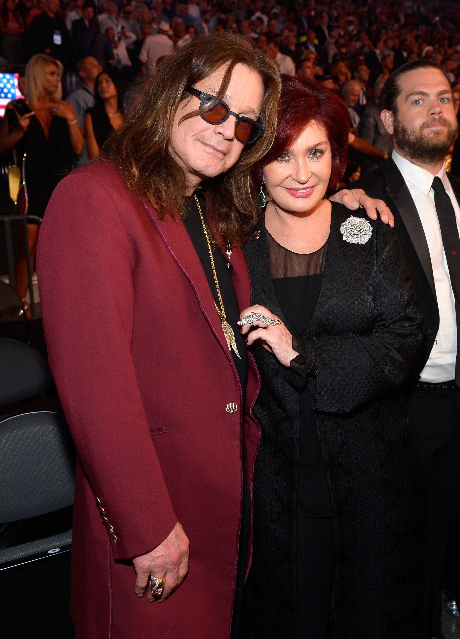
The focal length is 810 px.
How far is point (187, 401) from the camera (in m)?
1.204
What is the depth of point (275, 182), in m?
1.468
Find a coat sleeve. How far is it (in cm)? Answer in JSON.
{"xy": [101, 358], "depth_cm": 108.6}
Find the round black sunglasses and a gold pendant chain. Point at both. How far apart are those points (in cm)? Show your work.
Round black sunglasses: at (224, 113), depth ≈ 122.4 cm
Gold pendant chain: at (220, 312), depth ≈ 132.2 cm
Gap across the image ≈ 29.7 cm
Depth gap = 132.2 - 122.4 = 9.8 cm
Total distance = sqrt(gap across the image^2 + depth gap^2) = sqrt(29.7^2 + 9.8^2) = 31.3 cm
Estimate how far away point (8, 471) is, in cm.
137.7
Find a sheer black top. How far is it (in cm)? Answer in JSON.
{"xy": [298, 318], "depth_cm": 146.6}
